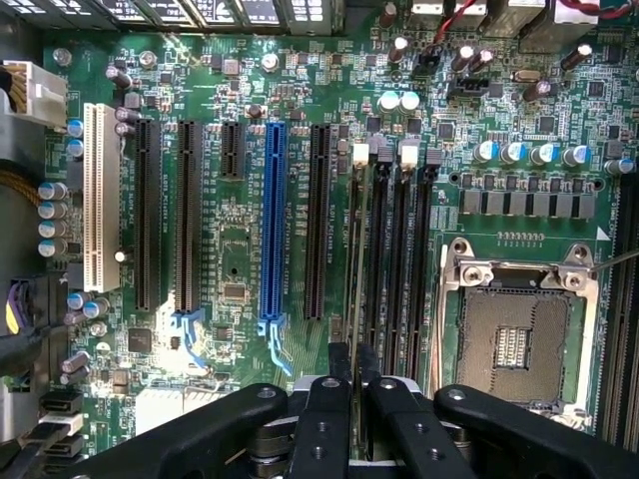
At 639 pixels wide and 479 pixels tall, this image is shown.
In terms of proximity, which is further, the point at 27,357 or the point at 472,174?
the point at 472,174

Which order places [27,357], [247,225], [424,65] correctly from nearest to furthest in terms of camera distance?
[27,357] < [424,65] < [247,225]

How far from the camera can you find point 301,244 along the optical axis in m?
0.19

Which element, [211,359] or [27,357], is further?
[211,359]

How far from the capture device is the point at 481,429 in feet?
0.30

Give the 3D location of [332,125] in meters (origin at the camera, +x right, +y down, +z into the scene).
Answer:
(0.007, -0.055, 0.182)

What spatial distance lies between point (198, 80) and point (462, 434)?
177mm

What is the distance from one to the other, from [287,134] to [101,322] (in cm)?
13.0

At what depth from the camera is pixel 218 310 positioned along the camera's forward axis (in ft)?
0.63

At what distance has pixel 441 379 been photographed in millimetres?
189

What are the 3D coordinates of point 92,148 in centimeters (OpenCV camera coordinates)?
(-10.0, -4.3, 17.3)

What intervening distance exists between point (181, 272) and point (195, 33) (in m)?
0.11

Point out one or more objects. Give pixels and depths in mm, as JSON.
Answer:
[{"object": "ram", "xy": [356, 280], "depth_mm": 179}, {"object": "CPU socket", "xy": [519, 340], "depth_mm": 186}]

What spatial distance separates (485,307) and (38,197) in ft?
0.72

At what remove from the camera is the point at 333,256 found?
0.19 m

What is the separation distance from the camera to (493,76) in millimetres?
177

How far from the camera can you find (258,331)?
17.8 cm

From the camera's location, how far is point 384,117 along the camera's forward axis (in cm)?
18.1
